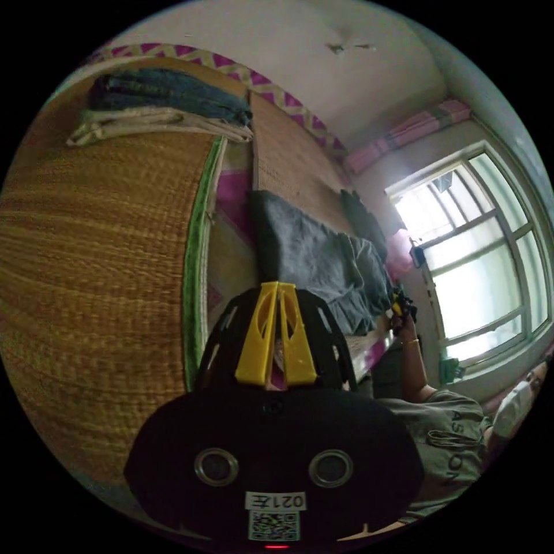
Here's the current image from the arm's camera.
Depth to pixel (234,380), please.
The camera is 6.1 cm from pixel (234,380).
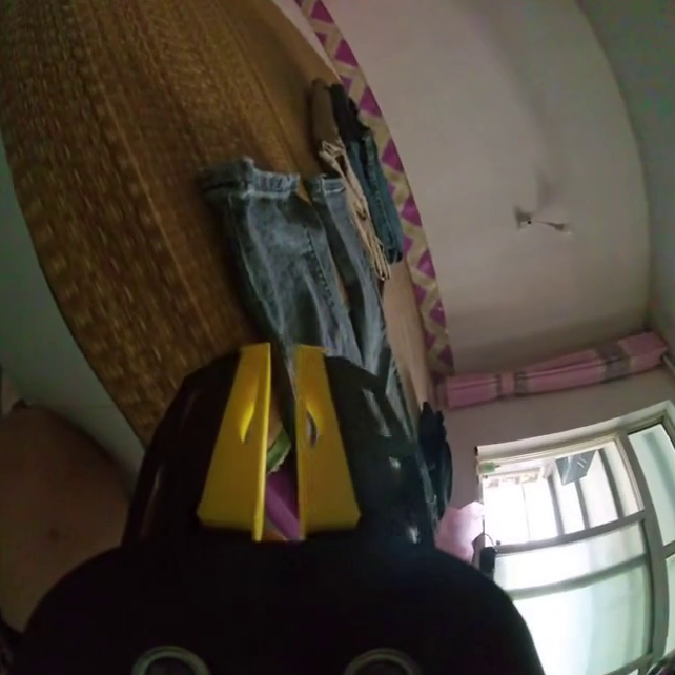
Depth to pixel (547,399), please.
The camera is 205.1 cm from pixel (547,399).
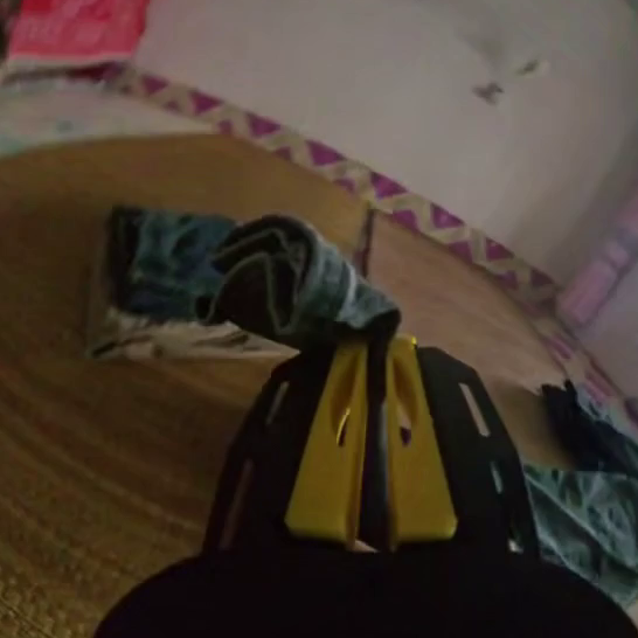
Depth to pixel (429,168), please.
The camera is 171.6 cm from pixel (429,168).
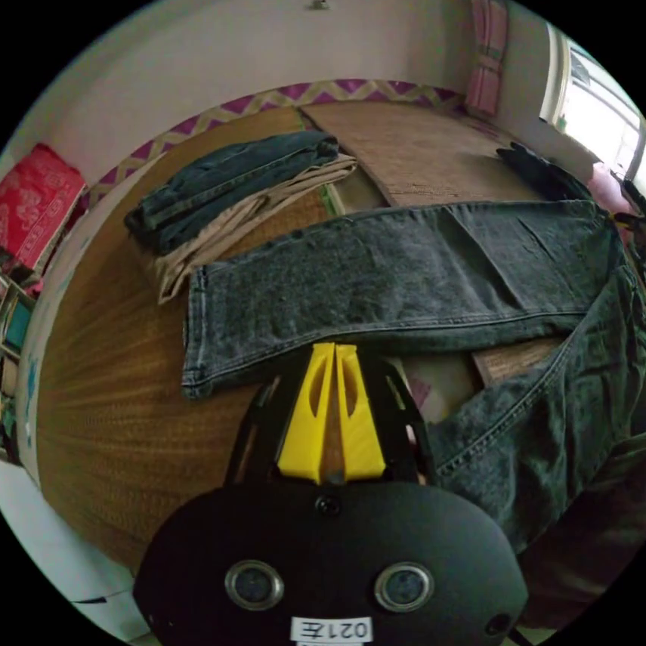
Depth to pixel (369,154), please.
The camera is 45.5 cm from pixel (369,154).
